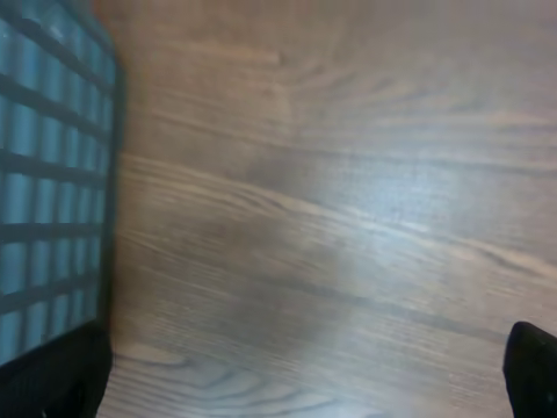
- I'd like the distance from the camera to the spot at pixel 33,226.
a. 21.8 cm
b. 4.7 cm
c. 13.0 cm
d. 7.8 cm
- a
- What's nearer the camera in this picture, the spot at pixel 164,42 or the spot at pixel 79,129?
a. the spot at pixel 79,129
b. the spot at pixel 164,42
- a
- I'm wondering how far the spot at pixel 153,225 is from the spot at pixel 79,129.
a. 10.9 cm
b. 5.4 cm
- a
